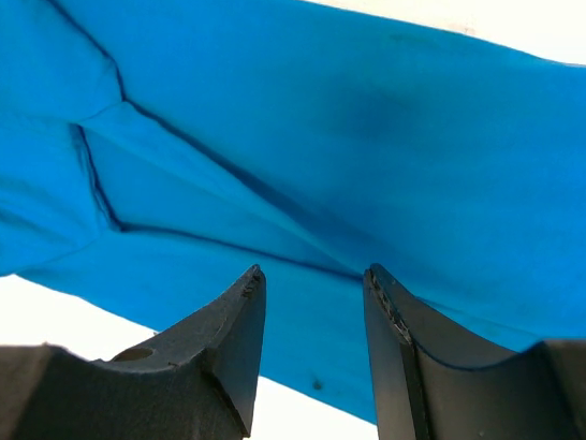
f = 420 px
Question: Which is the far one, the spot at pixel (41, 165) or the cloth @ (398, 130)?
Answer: the spot at pixel (41, 165)

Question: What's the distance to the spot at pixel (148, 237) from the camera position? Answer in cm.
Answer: about 27.5 cm

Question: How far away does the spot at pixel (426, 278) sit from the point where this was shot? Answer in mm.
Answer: about 213 mm

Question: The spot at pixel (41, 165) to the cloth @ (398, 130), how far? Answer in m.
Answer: about 0.237 m

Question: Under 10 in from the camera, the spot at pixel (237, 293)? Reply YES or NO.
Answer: YES

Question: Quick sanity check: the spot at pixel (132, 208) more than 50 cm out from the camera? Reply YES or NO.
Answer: NO

